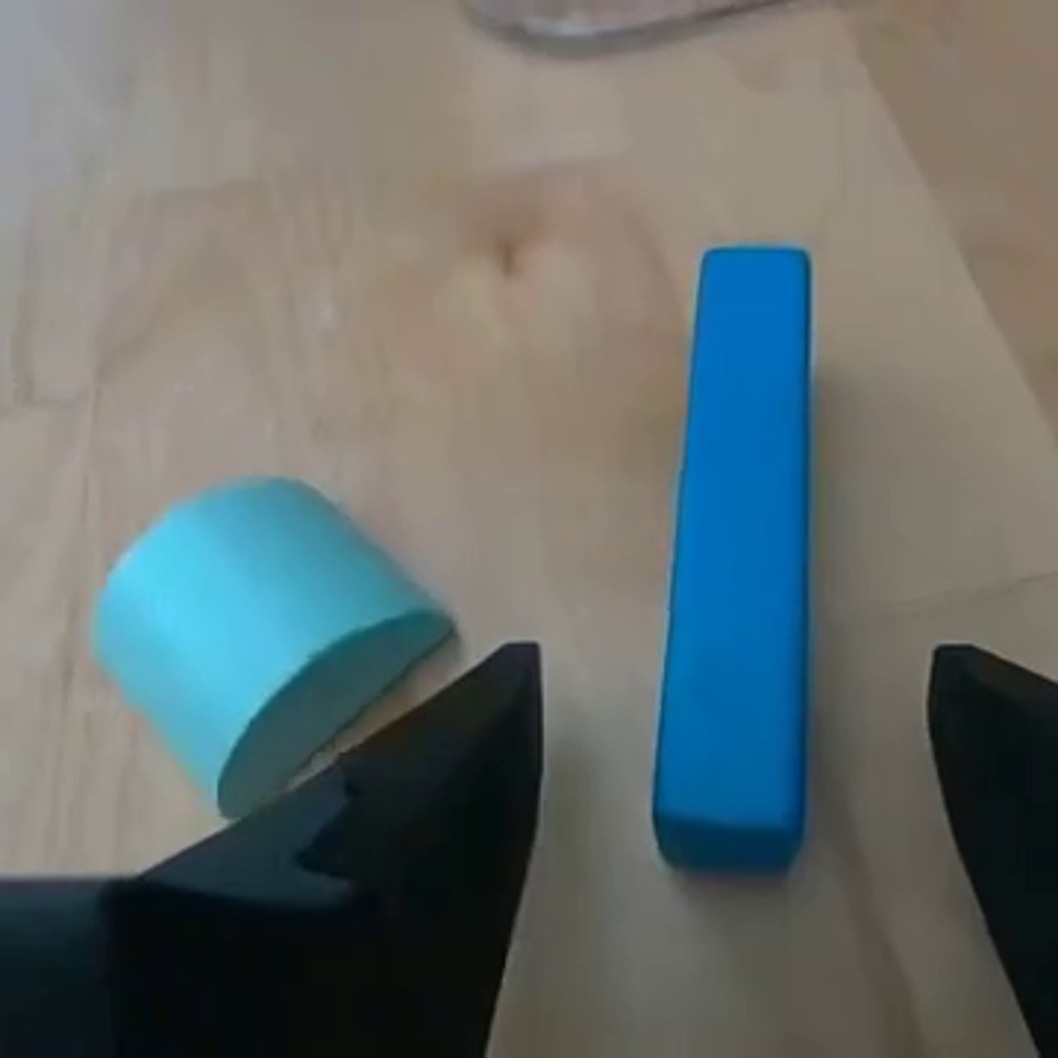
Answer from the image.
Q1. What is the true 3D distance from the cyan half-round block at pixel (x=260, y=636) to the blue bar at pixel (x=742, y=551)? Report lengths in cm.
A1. 5.6

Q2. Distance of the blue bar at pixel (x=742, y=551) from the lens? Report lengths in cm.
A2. 10.4

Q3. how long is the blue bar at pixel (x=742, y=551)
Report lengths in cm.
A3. 7.6

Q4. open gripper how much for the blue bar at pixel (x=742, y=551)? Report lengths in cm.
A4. 1.5

